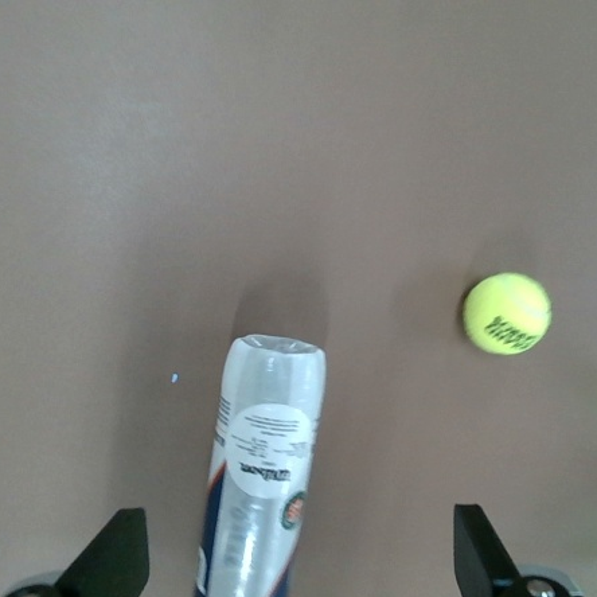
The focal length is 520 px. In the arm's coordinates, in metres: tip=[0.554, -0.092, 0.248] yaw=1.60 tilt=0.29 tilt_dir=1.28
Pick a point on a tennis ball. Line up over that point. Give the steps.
Tennis ball: at (507, 308)
Where the gripper would land: (234, 351)
Offset right in the picture ≈ 0.214 m
Offset up in the picture ≈ 0.018 m
Picture right, in the arm's axes = (cos(yaw), sin(yaw)) = (cos(1.60), sin(1.60)) = (-0.029, 1.000)
Picture up, in the arm's axes = (-sin(yaw), cos(yaw)) = (-1.000, -0.029)
Move = offset right * picture right + offset up * picture up = 0.214 * (-0.029, 1.000) + 0.018 * (-1.000, -0.029) = (-0.024, 0.213) m
Target = tip + move = (0.554, -0.092) + (-0.024, 0.213) = (0.530, 0.121) m
Distance to move = sqrt((-0.024)^2 + 0.213^2) = 0.214 m
Lined up before the move (within 0.02 m)? 0.214 >= 0.02, so no
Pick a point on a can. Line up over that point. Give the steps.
Can: at (273, 379)
Where the gripper would land: (234, 351)
Offset right in the picture ≈ 0.023 m
Offset up in the picture ≈ -0.018 m
Picture right, in the arm's axes = (cos(yaw), sin(yaw)) = (cos(1.60), sin(1.60)) = (-0.029, 1.000)
Picture up, in the arm's axes = (-sin(yaw), cos(yaw)) = (-1.000, -0.029)
Move = offset right * picture right + offset up * picture up = 0.023 * (-0.029, 1.000) + (-0.018) * (-1.000, -0.029) = (0.017, 0.024) m
Target = tip + move = (0.554, -0.092) + (0.017, 0.024) = (0.571, -0.068) m
Distance to move = sqrt(0.017^2 + 0.024^2) = 0.029 m
Lined up before the move (within 0.02 m)? 0.029 >= 0.02, so no
